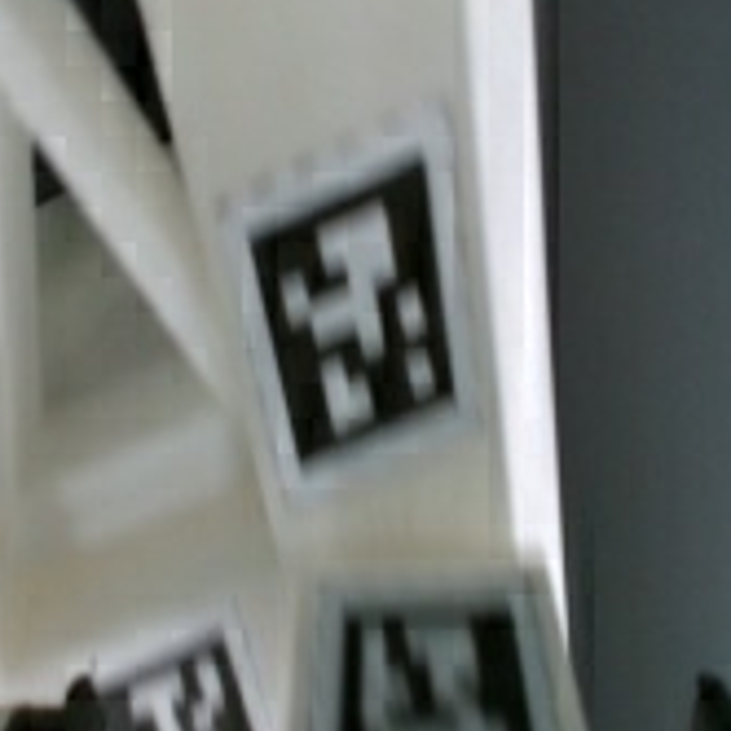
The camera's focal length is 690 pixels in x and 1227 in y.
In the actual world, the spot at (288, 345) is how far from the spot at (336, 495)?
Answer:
1.5 centimeters
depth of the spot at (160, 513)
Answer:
10.7 centimeters
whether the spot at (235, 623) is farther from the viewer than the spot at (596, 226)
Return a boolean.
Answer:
false
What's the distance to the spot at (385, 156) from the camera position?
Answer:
8.3 centimeters
